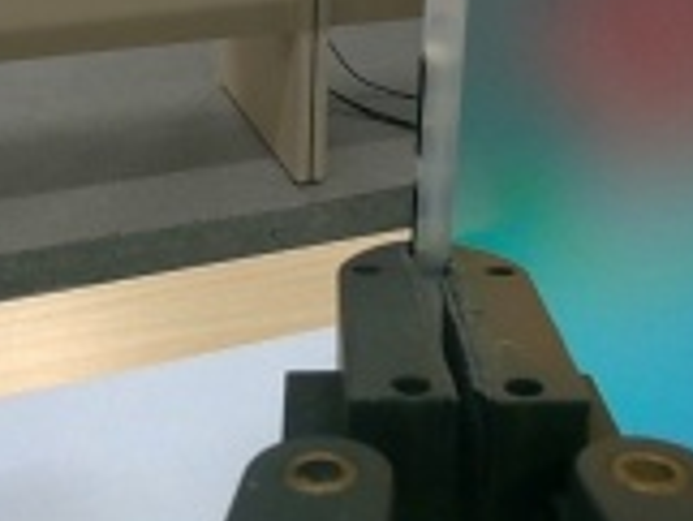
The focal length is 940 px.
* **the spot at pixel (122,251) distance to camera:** 174.4 cm
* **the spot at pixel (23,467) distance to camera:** 35.8 cm
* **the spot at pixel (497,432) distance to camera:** 7.7 cm
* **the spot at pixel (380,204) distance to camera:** 191.6 cm
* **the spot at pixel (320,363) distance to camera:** 41.8 cm
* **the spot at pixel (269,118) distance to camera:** 209.8 cm
